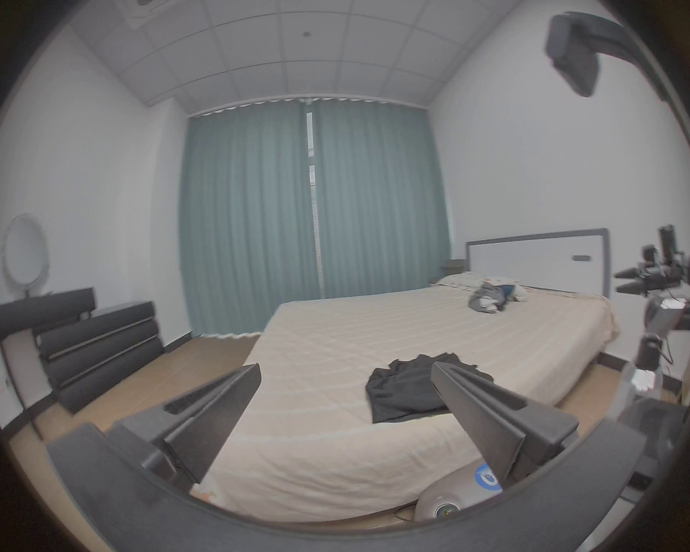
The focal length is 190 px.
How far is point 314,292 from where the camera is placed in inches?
79.07

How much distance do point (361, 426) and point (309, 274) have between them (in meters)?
1.75

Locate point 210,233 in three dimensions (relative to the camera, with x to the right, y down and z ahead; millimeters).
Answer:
(-1490, -478, 1777)

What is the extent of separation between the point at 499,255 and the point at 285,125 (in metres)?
2.74

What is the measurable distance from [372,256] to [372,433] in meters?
1.88

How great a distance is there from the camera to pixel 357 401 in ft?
1.28

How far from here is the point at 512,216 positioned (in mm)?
1279

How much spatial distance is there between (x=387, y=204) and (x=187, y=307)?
8.703 ft

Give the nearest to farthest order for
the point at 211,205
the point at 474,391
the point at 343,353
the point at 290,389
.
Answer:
the point at 474,391 < the point at 290,389 < the point at 343,353 < the point at 211,205

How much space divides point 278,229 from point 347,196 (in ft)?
2.74

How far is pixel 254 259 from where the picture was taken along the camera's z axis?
188.2 cm

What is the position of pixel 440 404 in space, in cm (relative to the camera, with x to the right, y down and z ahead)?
(20.4, 27.2, 32.1)

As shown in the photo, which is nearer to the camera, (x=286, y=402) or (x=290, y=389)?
(x=286, y=402)

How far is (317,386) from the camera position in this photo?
1.480 feet

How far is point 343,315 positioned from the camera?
1.12 m

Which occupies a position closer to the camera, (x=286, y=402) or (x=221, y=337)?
(x=286, y=402)

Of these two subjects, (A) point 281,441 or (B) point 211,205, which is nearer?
(A) point 281,441

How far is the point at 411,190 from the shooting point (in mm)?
2080

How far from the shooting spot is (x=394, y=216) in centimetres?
207.6

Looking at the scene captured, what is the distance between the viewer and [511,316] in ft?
2.48

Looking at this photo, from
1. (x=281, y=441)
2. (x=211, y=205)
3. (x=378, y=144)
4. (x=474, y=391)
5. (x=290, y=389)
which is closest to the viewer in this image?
(x=474, y=391)

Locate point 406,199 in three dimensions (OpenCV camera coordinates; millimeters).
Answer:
(743, -920, 2079)

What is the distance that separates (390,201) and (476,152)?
3.693ft
